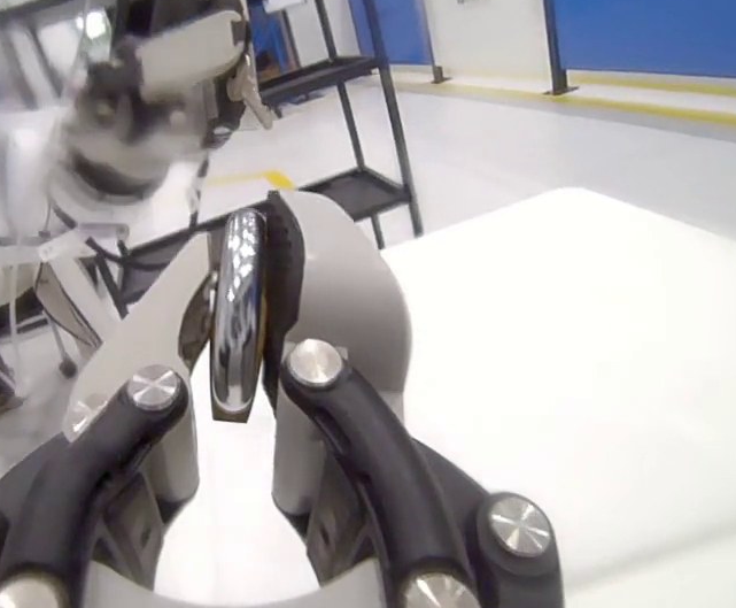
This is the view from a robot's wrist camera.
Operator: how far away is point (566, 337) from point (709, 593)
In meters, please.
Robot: 0.217 meters
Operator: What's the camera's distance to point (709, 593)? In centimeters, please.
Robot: 30.5 centimeters
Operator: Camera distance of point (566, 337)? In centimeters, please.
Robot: 49.0 centimeters
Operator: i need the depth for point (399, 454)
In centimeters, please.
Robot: 8.1 centimeters
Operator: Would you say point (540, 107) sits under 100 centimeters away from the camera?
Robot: no
